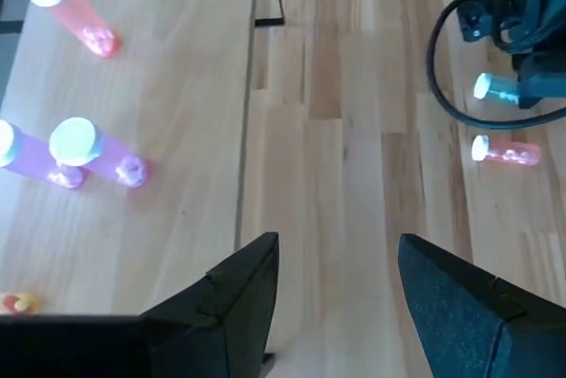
Query: What planar move lines the claw up with the pink medicine bottle at pixel column 106, row 43, no forward motion?
Result: Move 17.4 cm to the left and 7.2 cm up.
Query: Is the white cap at pixel column 75, row 140 right of the gripper or left of it?
Result: Left for the white cap at pixel column 75, row 140.
